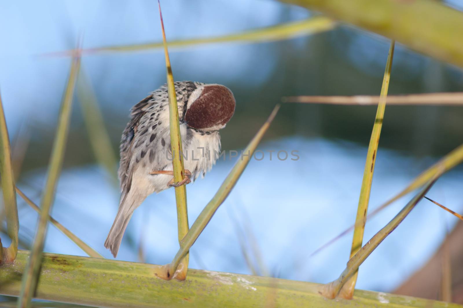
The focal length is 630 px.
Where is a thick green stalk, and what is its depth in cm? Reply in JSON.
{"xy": [368, 172], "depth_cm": 40.5}
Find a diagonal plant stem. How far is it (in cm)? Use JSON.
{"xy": [239, 36], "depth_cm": 44.7}
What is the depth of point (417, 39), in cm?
33.5
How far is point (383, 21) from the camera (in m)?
0.34
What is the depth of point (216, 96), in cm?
62.8
